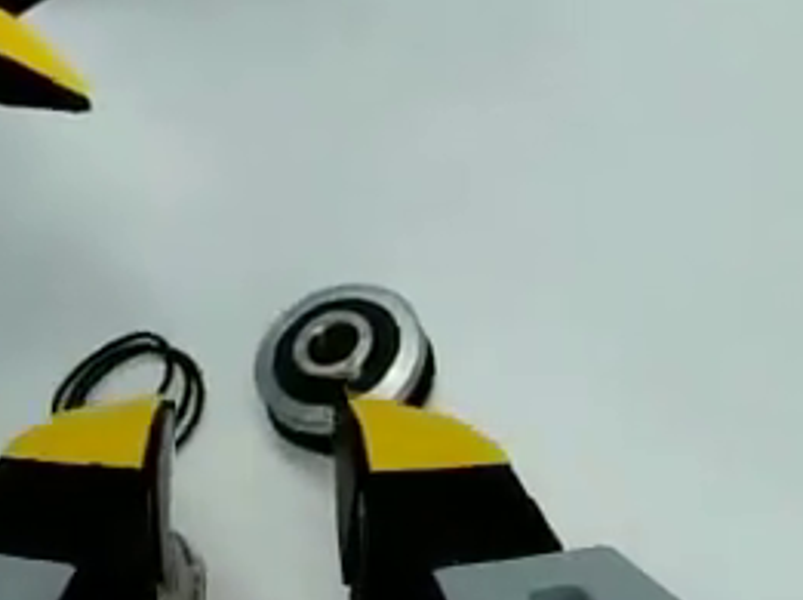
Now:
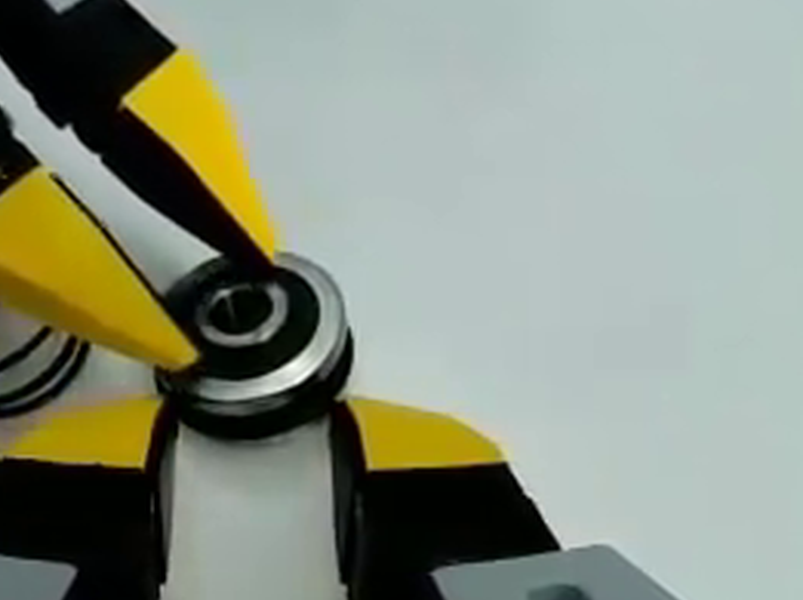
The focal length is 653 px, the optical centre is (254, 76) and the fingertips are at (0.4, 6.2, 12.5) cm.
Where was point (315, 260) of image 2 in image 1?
[388, 286]
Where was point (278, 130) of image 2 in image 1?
[327, 162]
